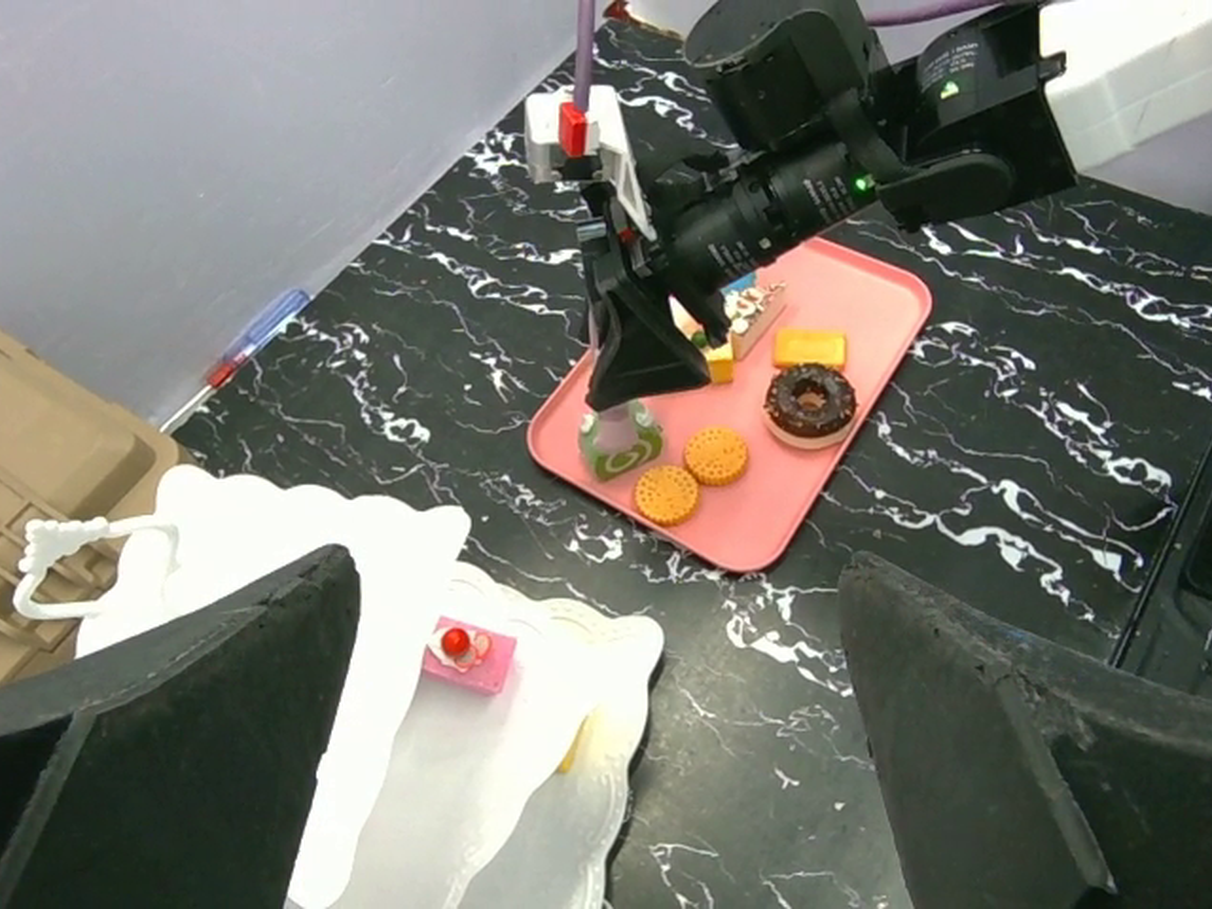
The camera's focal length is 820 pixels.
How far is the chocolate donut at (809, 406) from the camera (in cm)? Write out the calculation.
Actual size ~ 6.5 cm
Edges: (768, 395), (855, 417)
Apparent size = sqrt((855 - 768)**2 + (417 - 395)**2) = 90 px
Distance = focal length * actual size / apparent size = 820 * 6.5 / 90 = 59.2 cm
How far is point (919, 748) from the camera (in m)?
0.111
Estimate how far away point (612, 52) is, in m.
0.893
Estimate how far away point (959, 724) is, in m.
0.099
